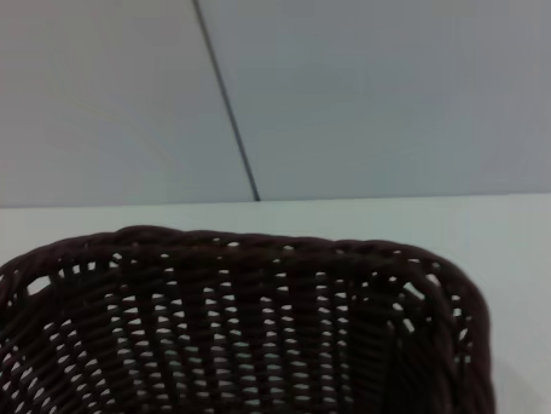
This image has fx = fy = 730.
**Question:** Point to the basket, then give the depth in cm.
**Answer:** (216, 363), 39.4 centimetres

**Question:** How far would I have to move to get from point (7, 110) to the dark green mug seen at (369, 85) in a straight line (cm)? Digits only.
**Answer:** Not visible

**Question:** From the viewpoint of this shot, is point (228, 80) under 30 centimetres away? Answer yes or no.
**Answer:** No

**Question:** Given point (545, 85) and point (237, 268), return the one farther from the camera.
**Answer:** point (545, 85)

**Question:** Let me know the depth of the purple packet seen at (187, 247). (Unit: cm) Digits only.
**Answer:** No purple packet in this image

